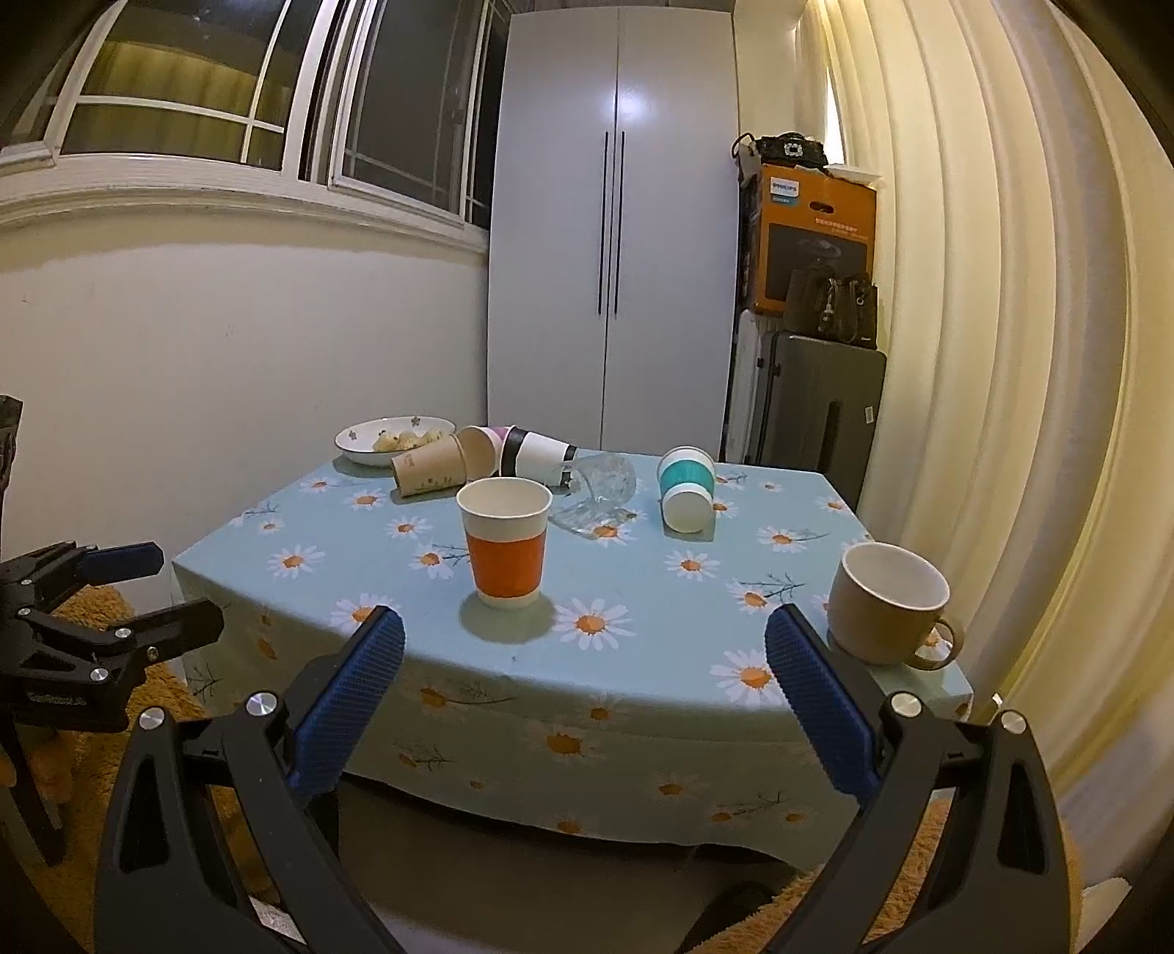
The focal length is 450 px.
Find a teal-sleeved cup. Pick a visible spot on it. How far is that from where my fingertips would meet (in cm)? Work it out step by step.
Where the fingertips would meet: pixel (585, 611), depth ≈ 12.9 cm
Teal-sleeved cup: pixel (687, 475), depth ≈ 49.4 cm
Forward = object depth − fingertip depth = 49.4 − 12.9 = 36.5 cm
Right of the fingertips ≈ 11.6 cm
Down from the fingertips ≈ -5.0 cm
Distance = √(forward² + right² + down²) = √(36.5² + 11.6² + (-5.0)²) = 38.6 cm
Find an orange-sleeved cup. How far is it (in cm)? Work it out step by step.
Pixel: (515, 498)
Edge pixels: (489, 605), (507, 478)
Size in the image = √((507 − 489)² + (605 − 478)²) = 128 px
Real size ≈ 10.7 cm
Depth = focal length × real size ÷ size in the image = 450 × 10.7 ÷ 128 = 37.6 cm
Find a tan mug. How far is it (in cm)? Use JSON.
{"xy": [886, 601], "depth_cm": 25.2}
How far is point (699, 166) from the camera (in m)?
1.399
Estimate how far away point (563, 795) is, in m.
0.333
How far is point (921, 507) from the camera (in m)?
0.973
